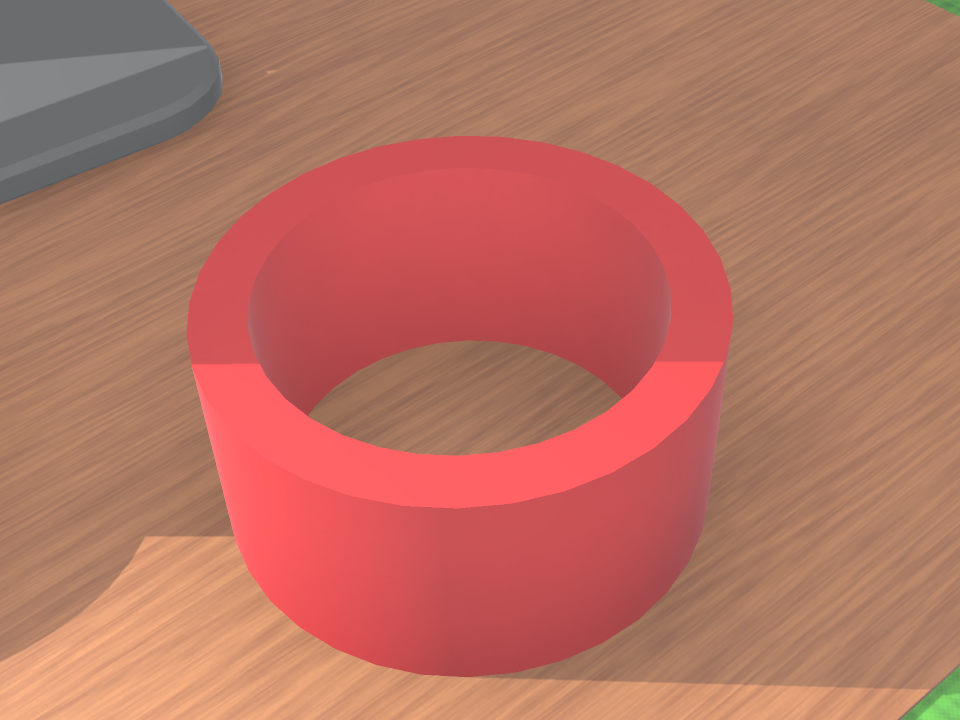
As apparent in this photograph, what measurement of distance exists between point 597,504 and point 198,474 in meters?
0.098

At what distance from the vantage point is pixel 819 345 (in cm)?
30.6

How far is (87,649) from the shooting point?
25.5 centimetres

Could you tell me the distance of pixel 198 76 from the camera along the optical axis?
1.215 ft

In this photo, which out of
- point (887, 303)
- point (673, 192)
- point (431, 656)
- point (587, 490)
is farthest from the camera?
point (673, 192)

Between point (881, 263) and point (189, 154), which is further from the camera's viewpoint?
point (189, 154)

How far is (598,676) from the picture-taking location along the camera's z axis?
0.248 m

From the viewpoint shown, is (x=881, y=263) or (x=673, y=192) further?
(x=673, y=192)

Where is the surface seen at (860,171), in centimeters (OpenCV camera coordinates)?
(9.6, -4.8, 34.9)

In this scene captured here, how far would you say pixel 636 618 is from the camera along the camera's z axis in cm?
25.5

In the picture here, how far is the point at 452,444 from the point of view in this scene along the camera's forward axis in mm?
288

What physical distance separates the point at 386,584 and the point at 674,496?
0.052 m

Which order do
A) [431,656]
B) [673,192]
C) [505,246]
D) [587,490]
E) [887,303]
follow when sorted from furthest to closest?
[673,192]
[887,303]
[505,246]
[431,656]
[587,490]

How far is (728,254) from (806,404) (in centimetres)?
5.0

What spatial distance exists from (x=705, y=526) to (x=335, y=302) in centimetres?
8.8

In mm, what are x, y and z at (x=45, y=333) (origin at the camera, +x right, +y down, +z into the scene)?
(-99, -6, 315)

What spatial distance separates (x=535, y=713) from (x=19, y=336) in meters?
0.151

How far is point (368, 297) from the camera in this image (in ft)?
0.959

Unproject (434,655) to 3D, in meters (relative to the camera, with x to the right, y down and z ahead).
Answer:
(-0.008, 0.052, 0.244)

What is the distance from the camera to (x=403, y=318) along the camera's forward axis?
30.1 cm

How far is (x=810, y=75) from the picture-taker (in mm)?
380

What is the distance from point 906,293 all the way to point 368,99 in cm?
15.3
